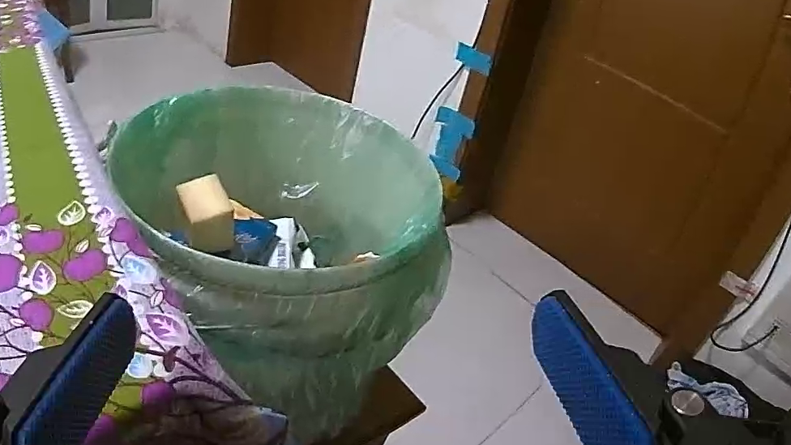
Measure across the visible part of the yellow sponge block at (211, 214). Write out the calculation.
True span ≈ 3.5 cm
Opposite edges: (183, 220), (232, 210)
Span in the image = √((232 - 183)² + (220 - 210)²) = 50 px
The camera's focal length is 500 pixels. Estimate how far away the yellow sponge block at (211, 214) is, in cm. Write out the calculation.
Depth = focal length × true span / span in the image = 500 × 3.5 / 50 = 35.0 cm
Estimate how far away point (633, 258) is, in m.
1.29
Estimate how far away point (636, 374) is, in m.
0.07
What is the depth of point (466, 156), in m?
1.45
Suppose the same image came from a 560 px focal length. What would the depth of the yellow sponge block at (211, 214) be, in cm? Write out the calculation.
Depth = focal length × true span / span in the image = 560 × 3.5 / 50 = 39.2 cm
